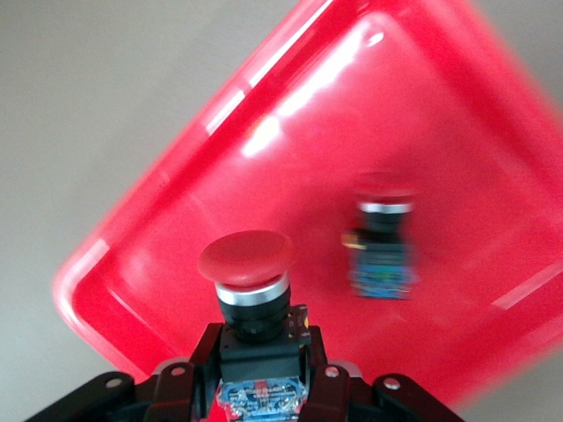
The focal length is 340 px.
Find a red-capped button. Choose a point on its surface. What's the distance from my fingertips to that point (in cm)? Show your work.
Where the fingertips would meet: pixel (262, 343), depth ≈ 16.4 cm
Red-capped button: pixel (244, 259), depth ≈ 13.1 cm
Forward = object depth - fingertip depth = 13.1 - 16.4 = -3.3 cm
Right of the fingertips ≈ -0.5 cm
Down from the fingertips ≈ -4.5 cm
Straight-line distance = √(forward² + right² + down²) = √((-3.3)² + (-0.5)² + (-4.5)²) = 5.6 cm
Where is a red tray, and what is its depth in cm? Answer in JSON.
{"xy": [405, 87], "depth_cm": 21.5}
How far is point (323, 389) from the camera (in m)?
0.103
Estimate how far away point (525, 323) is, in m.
0.229
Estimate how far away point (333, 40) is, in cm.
21.1
